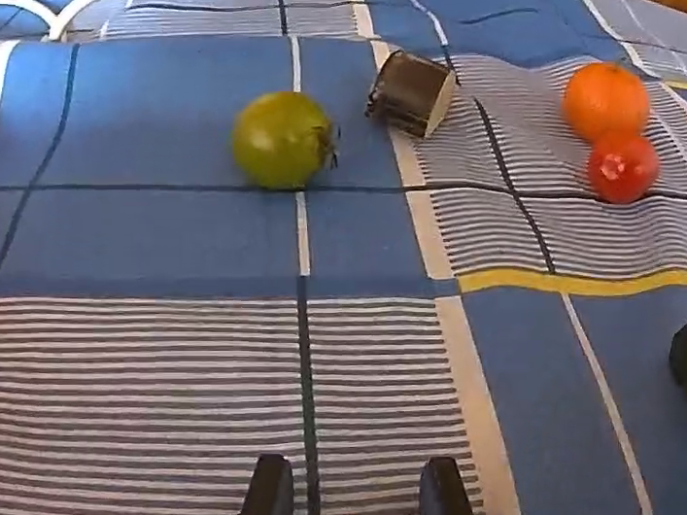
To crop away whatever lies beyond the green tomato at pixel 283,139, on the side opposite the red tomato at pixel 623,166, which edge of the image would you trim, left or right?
left
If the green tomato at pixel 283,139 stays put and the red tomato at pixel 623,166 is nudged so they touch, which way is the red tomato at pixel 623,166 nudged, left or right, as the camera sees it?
left
